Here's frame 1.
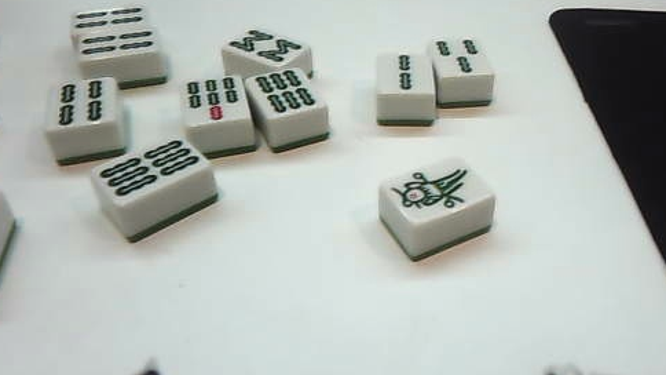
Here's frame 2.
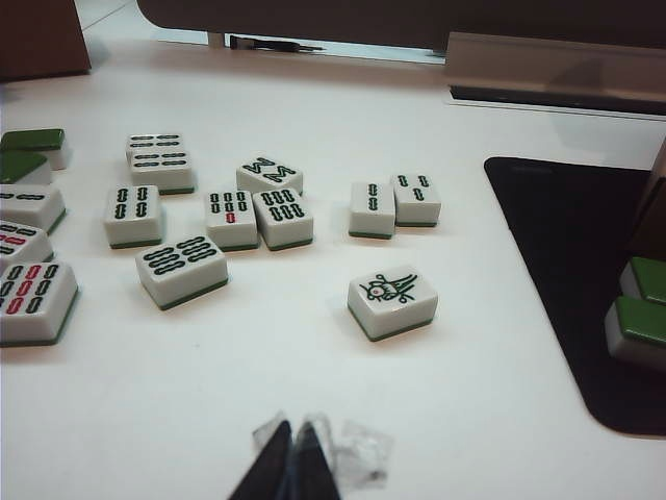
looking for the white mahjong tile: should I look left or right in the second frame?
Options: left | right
left
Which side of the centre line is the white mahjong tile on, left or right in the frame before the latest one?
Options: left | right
right
